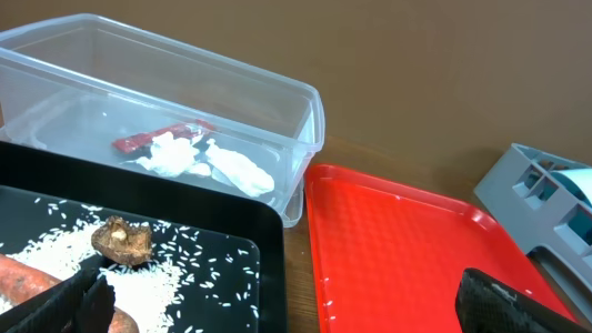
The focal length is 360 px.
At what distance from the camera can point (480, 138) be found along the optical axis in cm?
63.0

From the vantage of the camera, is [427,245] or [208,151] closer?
[208,151]

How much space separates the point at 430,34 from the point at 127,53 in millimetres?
430

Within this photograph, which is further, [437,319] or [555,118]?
[555,118]

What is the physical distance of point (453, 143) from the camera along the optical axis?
0.64 meters

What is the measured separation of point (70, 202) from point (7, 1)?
422mm

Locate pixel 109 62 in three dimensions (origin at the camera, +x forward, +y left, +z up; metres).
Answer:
(0.453, 0.240, 0.133)

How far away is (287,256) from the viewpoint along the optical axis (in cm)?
34.6

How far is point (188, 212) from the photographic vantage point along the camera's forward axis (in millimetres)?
327

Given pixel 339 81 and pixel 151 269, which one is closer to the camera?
pixel 151 269

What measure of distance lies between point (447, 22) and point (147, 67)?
0.43m

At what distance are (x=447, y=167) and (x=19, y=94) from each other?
2.070 feet

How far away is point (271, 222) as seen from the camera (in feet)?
1.08

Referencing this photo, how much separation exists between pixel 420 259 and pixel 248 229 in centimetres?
20.6

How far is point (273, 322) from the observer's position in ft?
0.86

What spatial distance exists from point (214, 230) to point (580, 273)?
0.43 m

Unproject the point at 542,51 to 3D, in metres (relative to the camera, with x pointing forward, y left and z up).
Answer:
(0.552, -0.377, 0.176)

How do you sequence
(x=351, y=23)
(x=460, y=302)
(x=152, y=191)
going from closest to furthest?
(x=460, y=302) → (x=152, y=191) → (x=351, y=23)

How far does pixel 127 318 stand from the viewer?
0.23 m

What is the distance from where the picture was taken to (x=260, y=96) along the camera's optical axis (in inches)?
18.90

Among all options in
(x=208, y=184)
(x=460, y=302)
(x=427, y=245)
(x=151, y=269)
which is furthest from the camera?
(x=427, y=245)

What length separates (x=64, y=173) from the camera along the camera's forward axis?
0.30 m

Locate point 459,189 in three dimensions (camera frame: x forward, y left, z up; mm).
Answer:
(620, -278, -39)
